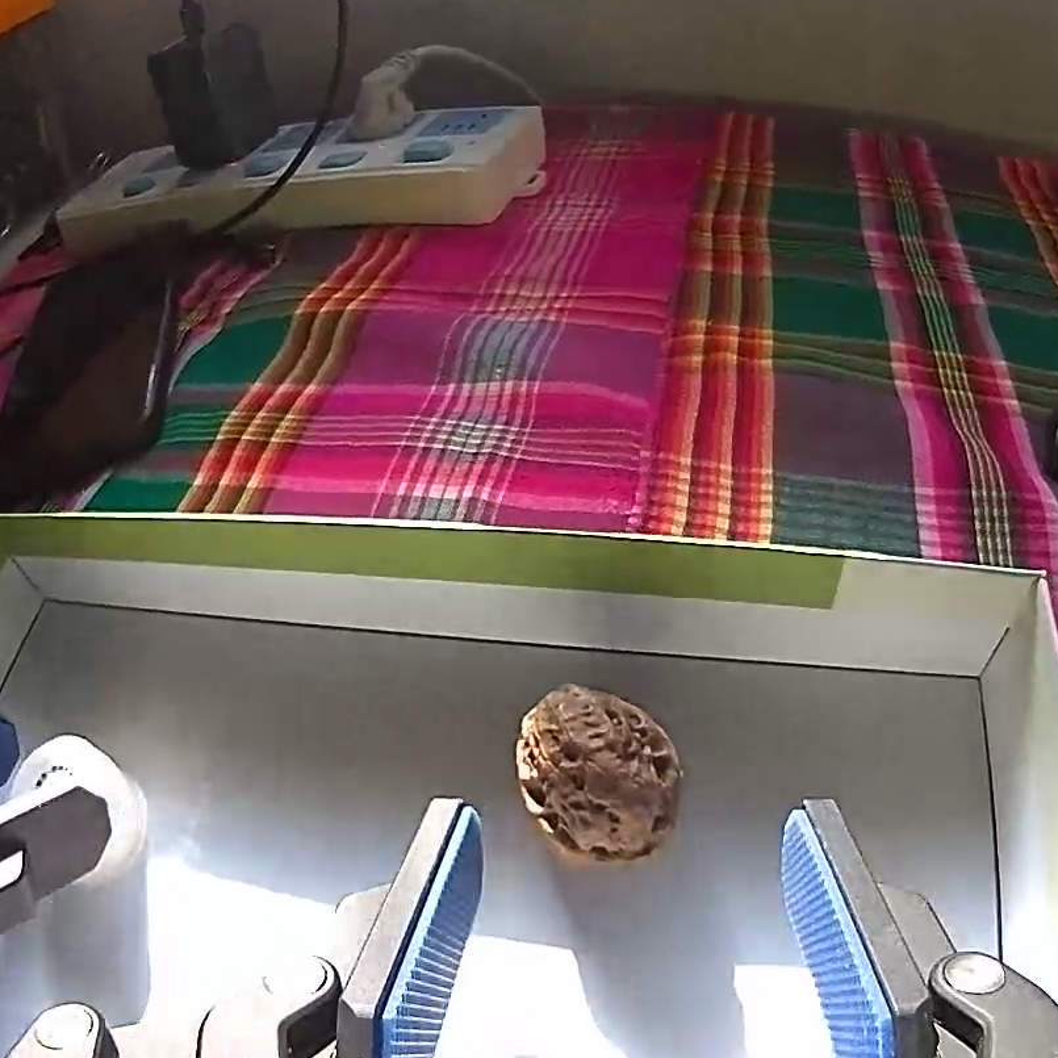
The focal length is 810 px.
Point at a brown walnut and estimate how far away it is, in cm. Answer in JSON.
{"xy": [598, 787], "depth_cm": 12.4}
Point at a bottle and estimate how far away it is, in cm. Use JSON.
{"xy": [125, 840], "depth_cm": 13.7}
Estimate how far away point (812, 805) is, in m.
0.111
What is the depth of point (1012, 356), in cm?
22.8
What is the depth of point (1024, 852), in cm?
12.9
